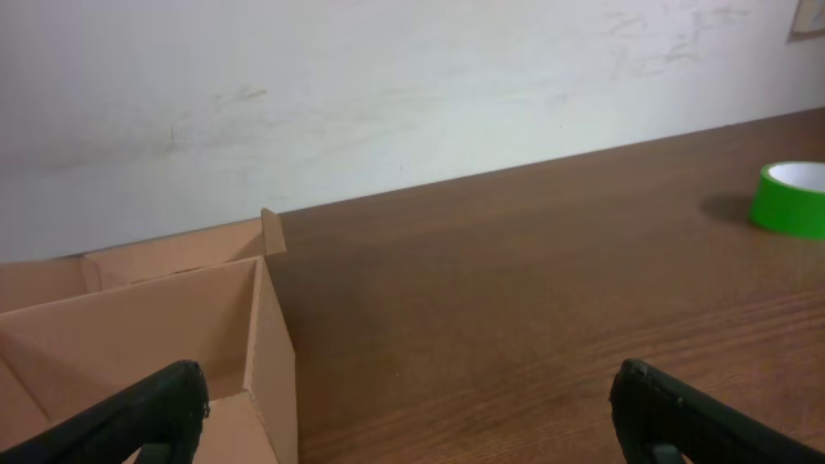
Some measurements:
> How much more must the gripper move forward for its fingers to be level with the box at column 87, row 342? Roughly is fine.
The box at column 87, row 342 is 17 cm ahead.
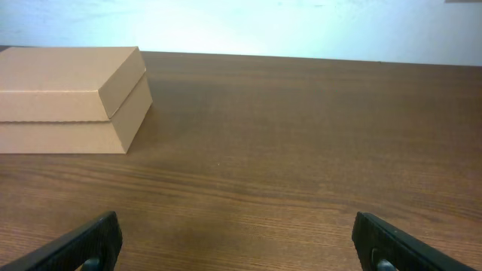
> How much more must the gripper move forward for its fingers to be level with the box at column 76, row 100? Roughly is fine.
The box at column 76, row 100 is 19 cm ahead.
